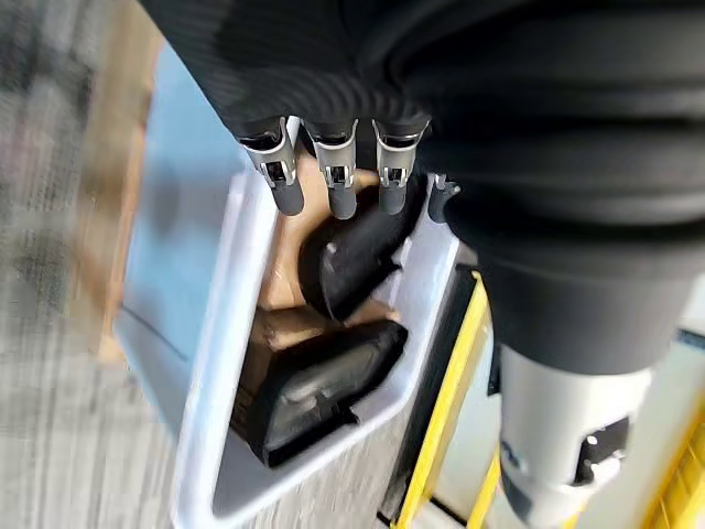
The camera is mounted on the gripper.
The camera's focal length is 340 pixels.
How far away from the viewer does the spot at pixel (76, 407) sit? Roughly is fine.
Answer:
Depth: 56 cm.
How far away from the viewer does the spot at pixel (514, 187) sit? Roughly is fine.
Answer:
Depth: 6 cm.
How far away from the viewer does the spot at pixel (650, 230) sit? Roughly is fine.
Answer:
Depth: 5 cm.
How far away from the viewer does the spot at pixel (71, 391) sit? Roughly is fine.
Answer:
Depth: 55 cm.
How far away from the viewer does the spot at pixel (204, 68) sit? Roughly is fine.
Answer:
Depth: 8 cm.
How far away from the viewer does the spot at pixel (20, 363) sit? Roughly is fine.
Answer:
Depth: 49 cm.
